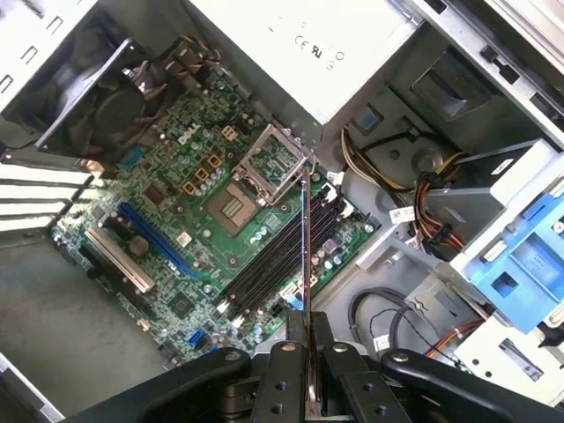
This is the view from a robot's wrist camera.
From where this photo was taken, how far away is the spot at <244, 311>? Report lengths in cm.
34.5 centimeters

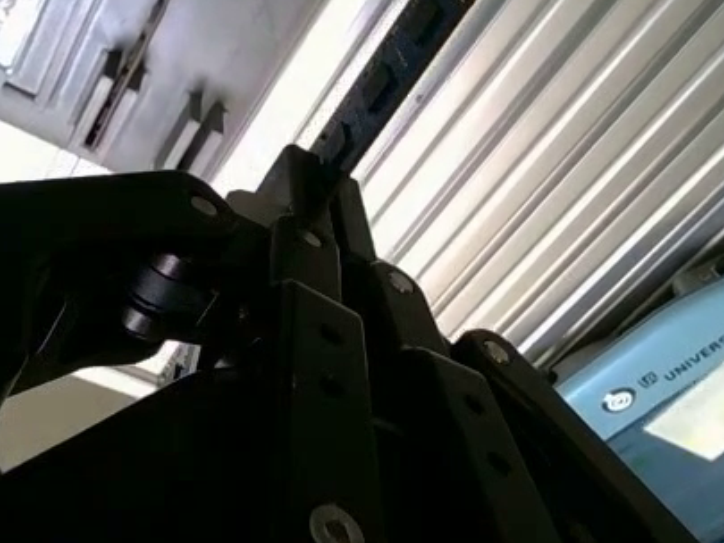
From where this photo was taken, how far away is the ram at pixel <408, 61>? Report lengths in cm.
13.5 centimeters

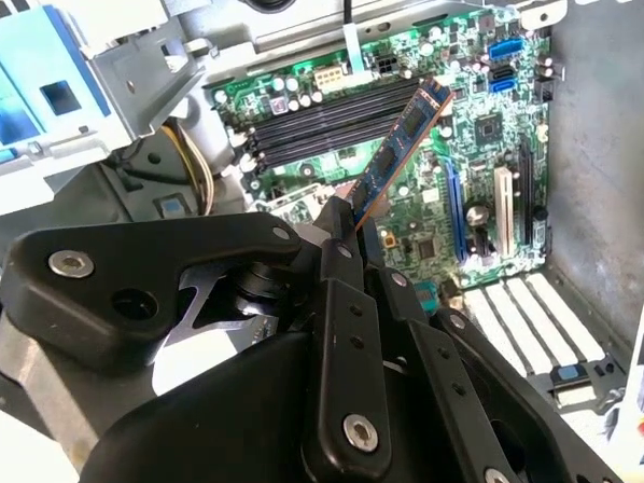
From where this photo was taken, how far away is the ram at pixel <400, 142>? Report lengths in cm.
14.4 centimeters

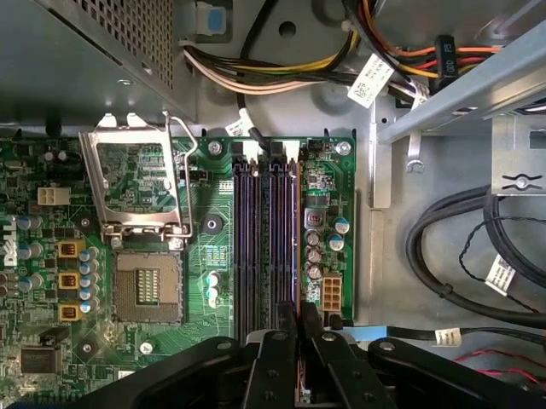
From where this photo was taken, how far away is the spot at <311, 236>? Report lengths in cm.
18.2 centimeters

